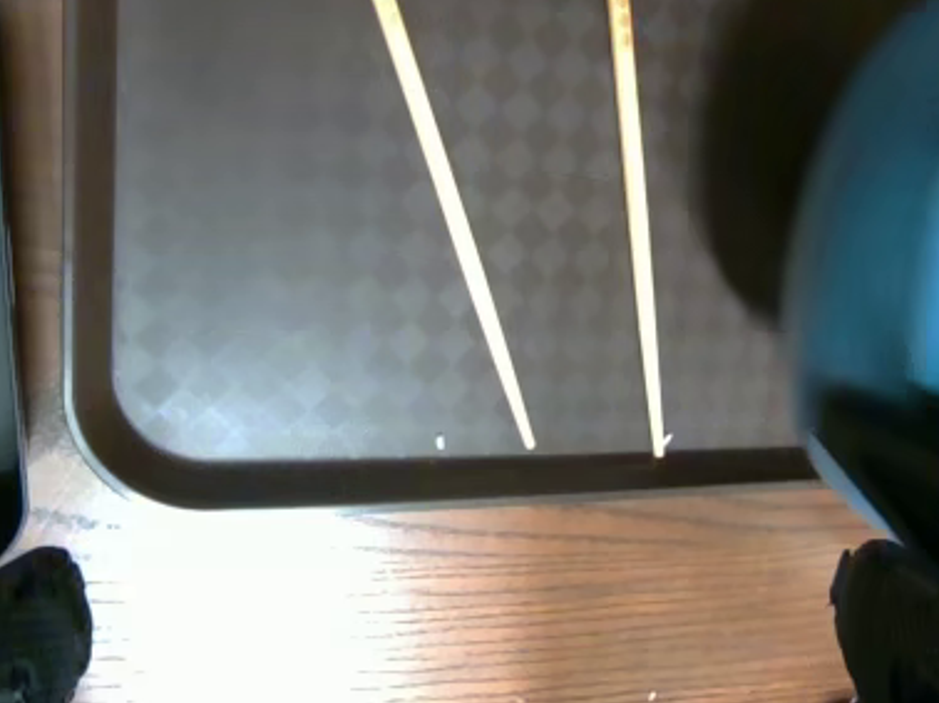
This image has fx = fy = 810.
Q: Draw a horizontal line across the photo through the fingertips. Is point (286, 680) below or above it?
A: below
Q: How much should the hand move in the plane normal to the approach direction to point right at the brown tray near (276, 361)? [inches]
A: 2.5 in left / 2.9 in down
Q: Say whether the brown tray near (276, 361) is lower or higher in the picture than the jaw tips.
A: higher
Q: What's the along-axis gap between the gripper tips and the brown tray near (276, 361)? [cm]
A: ~17.8 cm
